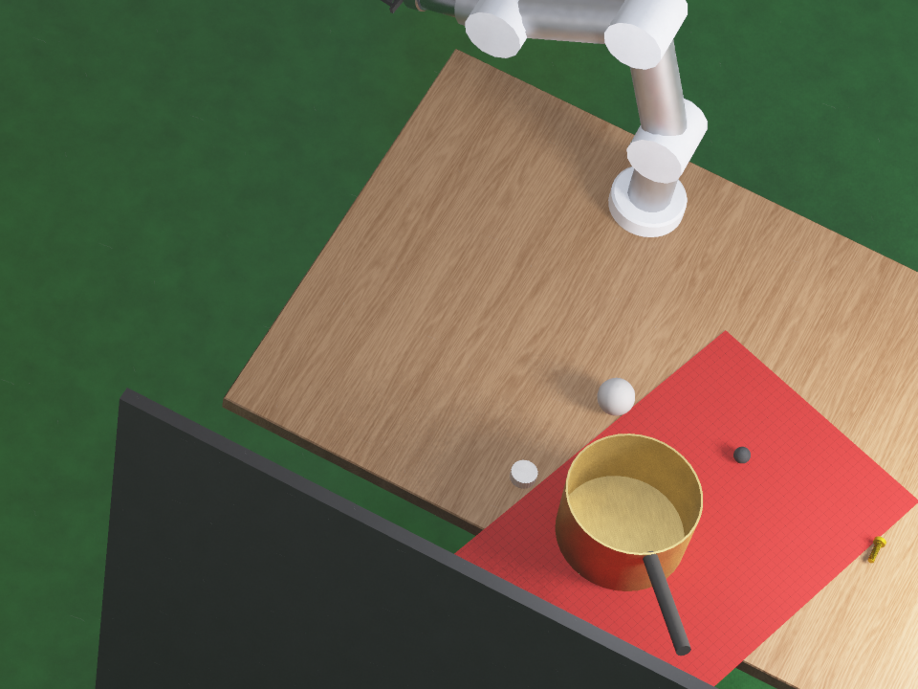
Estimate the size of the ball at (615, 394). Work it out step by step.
Actual size ≈ 5.5 cm
Endpoints: (615, 378), (615, 415)
Size in the image = 415 - 378 = 37 px
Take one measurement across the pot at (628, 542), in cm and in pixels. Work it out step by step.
Actual size ≈ 19.7 cm
Endpoints: (555, 536), (687, 547)
Size in the image = √((687 - 555)² + (547 - 536)²) = 132 px
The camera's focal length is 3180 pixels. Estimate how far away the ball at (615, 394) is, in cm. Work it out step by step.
Depth = focal length × actual size / size in the image = 3180 × 5.5 / 37 = 472.7 cm
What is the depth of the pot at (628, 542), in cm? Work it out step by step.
Depth = focal length × actual size / size in the image = 3180 × 19.7 / 132 = 474.6 cm
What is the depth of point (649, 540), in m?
4.647
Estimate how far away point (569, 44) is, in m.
6.046
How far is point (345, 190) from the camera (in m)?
5.792
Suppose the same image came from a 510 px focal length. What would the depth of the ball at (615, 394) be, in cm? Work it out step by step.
Depth = focal length × actual size / size in the image = 510 × 5.5 / 37 = 75.8 cm
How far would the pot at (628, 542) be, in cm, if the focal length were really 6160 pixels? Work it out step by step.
Depth = focal length × actual size / size in the image = 6160 × 19.7 / 132 = 919.3 cm
